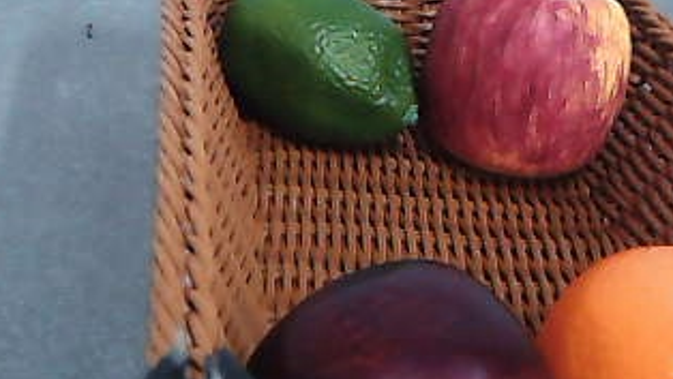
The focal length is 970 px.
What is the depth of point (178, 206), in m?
0.245
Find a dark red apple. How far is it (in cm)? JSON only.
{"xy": [399, 369], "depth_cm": 20.0}
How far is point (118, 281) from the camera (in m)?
0.317
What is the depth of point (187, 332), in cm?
21.0
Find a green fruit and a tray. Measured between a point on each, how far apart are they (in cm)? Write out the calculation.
Green fruit: pixel (318, 65), depth ≈ 34.6 cm
Tray: pixel (266, 215), depth ≈ 33.4 cm
Gap in the image plane ≈ 5.6 cm
Depth gap = 34.6 − 33.4 = 1.2 cm
Distance = √(gap in the image plane² + depth gap²) = √(5.6² + 1.2²) = 5.7 cm
